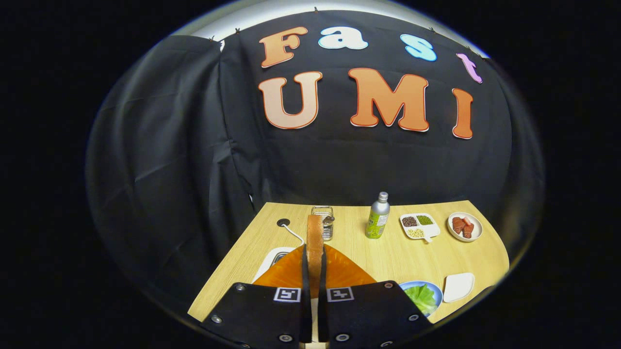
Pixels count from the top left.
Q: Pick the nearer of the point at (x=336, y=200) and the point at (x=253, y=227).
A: the point at (x=253, y=227)
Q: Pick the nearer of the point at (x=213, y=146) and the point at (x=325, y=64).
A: the point at (x=325, y=64)
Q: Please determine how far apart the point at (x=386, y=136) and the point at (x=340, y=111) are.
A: 23.3 centimeters
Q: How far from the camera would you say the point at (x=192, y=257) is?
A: 52.2 centimeters
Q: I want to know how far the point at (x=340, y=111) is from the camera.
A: 60.2 centimeters
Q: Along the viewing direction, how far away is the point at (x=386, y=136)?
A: 60.7 centimeters
